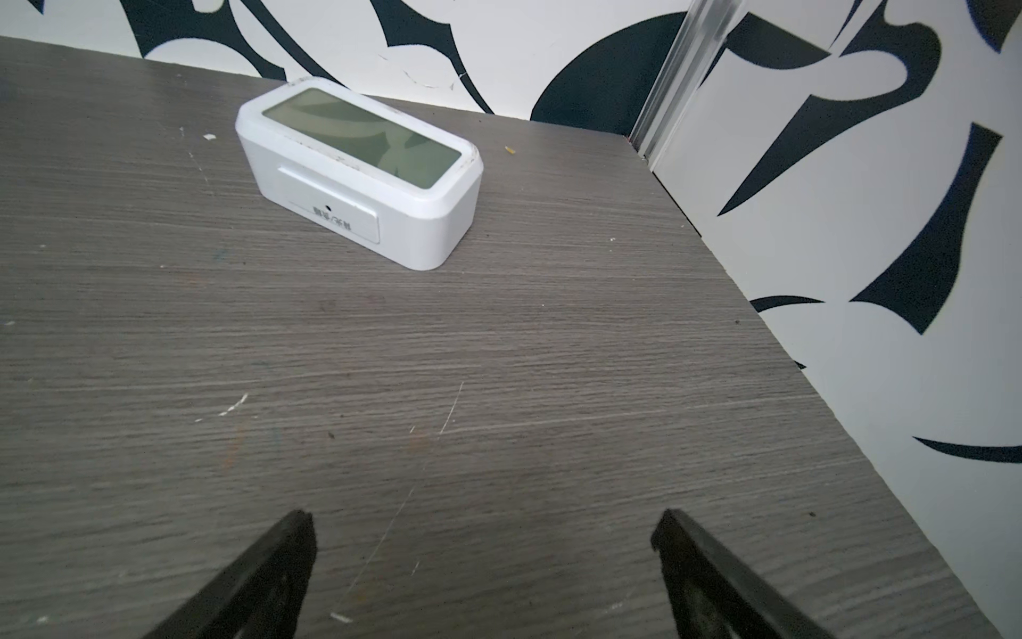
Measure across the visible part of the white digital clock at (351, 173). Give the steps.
Physical size ≈ 8.5 cm
Edge pixels: (326, 227), (385, 105)
Size in pixels = √((385 − 326)² + (227 − 105)²) = 136 px
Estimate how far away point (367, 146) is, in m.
0.208
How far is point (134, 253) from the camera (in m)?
0.188
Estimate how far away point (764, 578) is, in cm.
15.5
